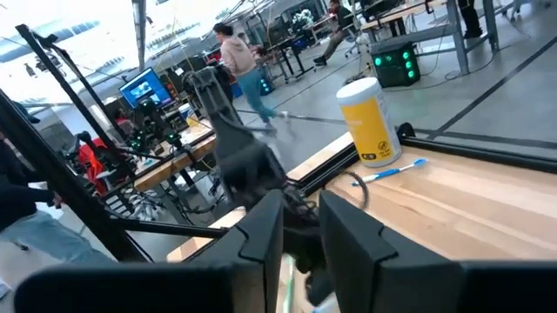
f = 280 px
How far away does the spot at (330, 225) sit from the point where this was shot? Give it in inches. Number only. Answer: 3.7
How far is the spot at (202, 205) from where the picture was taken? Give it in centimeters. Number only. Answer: 293.8
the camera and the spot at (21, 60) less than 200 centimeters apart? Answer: no
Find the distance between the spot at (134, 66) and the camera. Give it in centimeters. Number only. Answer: 455.3
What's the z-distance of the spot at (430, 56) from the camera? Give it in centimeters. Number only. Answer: 361.6
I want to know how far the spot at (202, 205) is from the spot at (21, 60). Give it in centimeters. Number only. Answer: 329.1
